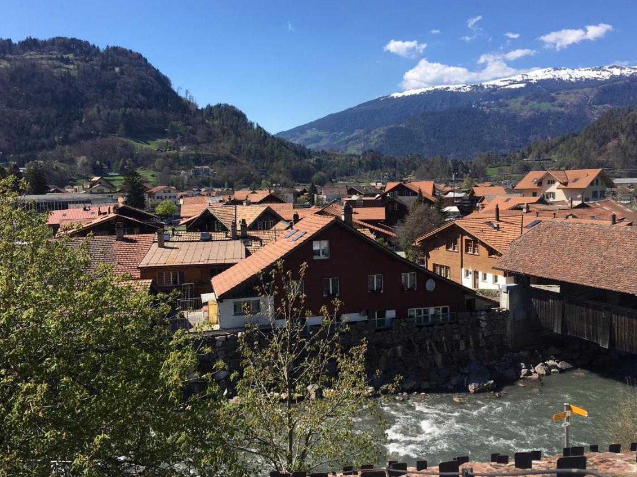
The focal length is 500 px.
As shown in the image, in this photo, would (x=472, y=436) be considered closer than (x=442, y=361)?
Yes

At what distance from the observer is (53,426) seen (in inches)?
349

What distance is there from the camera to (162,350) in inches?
563

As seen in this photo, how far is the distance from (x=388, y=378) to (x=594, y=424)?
9911 millimetres

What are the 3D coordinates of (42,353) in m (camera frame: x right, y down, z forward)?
(-5.24, 2.19, 9.61)

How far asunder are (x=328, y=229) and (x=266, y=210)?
27.4 metres

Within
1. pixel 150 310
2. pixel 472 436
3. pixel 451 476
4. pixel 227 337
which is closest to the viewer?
pixel 451 476

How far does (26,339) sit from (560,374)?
89.0 feet

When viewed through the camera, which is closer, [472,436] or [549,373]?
[472,436]

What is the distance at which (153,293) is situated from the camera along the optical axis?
3065 cm

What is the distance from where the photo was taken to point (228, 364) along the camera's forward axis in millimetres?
26230

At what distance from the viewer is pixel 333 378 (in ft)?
45.5

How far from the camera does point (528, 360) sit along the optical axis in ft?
95.3

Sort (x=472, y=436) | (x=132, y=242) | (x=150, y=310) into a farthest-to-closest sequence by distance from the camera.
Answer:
1. (x=132, y=242)
2. (x=472, y=436)
3. (x=150, y=310)

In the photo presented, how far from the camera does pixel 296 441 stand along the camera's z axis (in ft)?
43.1

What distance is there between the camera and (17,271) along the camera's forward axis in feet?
35.5

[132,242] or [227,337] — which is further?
[132,242]

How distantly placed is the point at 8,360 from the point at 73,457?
6.85 feet

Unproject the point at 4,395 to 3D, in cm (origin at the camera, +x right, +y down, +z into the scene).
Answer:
(-564, 283, 911)

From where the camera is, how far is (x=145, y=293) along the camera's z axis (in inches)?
537

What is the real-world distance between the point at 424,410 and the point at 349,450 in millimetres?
11361

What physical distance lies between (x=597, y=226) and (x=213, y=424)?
80.7 ft

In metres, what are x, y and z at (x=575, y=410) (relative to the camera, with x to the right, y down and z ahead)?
(6.74, 4.52, 13.07)
